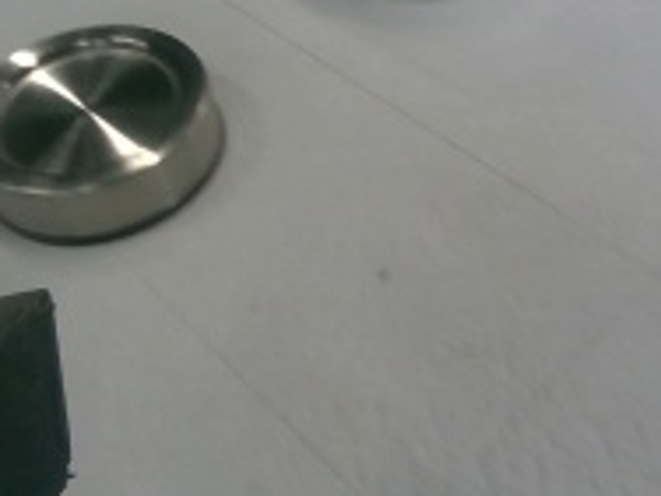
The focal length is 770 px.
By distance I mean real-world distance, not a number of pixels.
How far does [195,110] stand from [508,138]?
0.298ft

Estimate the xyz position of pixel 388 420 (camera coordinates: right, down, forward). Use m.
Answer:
(0.013, 0.040, 0.174)

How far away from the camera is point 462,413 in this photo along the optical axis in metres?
0.173

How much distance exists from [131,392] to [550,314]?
104mm

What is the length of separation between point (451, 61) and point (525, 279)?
8.9 centimetres

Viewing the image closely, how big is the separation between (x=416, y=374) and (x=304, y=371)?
27 mm

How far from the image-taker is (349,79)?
248 mm

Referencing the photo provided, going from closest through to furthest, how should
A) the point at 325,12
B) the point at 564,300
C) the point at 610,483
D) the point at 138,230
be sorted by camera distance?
the point at 610,483, the point at 564,300, the point at 138,230, the point at 325,12

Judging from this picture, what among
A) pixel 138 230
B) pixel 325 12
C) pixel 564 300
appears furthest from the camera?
pixel 325 12

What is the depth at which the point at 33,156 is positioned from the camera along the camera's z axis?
0.214m

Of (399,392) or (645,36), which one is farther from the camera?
(645,36)

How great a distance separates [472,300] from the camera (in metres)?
0.192

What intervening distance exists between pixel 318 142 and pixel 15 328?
162 millimetres

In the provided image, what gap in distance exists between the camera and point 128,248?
0.698 ft

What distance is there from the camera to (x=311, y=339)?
0.190 meters

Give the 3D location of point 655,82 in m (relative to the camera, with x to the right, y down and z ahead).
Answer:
(0.102, -0.052, 0.235)

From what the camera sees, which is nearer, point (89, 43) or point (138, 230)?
point (138, 230)

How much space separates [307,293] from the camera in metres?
0.198

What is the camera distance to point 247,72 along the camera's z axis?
0.835 ft

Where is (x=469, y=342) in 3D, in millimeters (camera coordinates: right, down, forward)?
(34, 23, 184)

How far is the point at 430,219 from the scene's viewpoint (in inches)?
8.22
